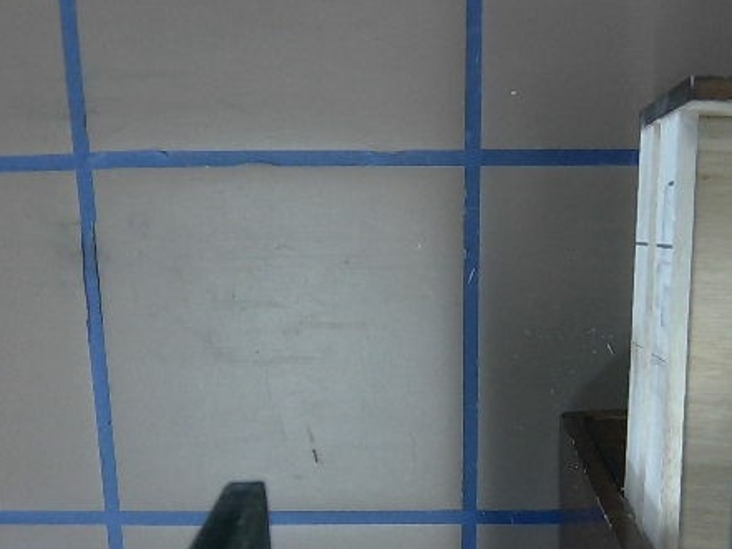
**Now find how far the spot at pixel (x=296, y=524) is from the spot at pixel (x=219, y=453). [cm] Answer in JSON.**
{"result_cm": 7.0}

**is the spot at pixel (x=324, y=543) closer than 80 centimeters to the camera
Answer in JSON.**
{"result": true}

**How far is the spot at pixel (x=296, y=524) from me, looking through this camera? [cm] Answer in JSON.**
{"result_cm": 52.5}

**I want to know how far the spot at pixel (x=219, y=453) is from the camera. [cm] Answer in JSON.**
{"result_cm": 52.2}

